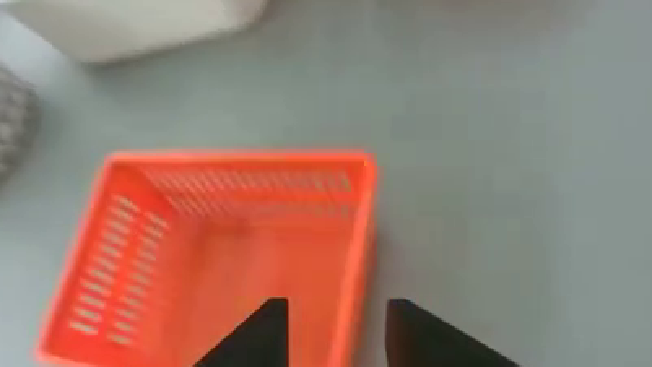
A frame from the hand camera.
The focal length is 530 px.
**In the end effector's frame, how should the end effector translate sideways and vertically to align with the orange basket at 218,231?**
To center the orange basket at 218,231 on the tool axis, the gripper moves 5.3 centimeters to the left and 5.1 centimeters down.

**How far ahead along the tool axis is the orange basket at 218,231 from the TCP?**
The approach depth from the fingertips to the orange basket at 218,231 is about 19.3 centimeters.

